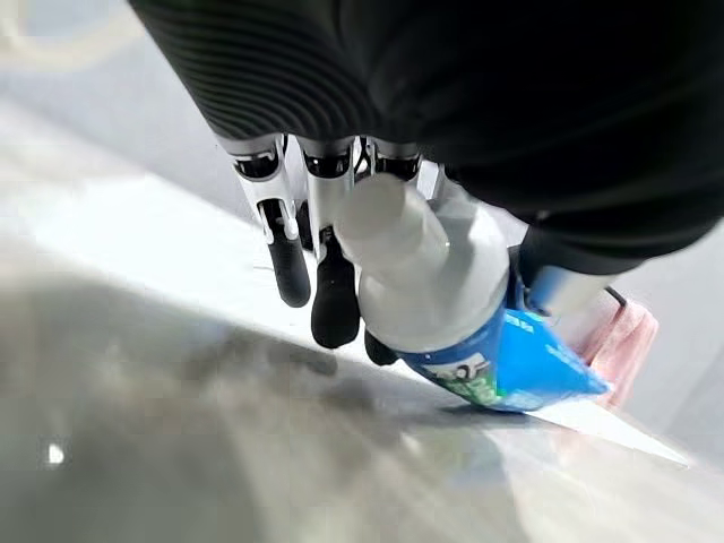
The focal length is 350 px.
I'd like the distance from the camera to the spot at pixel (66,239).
127 mm
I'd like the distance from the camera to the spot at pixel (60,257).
111 mm
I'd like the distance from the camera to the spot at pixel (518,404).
170 mm
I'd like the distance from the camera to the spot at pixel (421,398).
143 mm
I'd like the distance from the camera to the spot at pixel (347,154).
124 mm
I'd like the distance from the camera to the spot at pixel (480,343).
110 mm
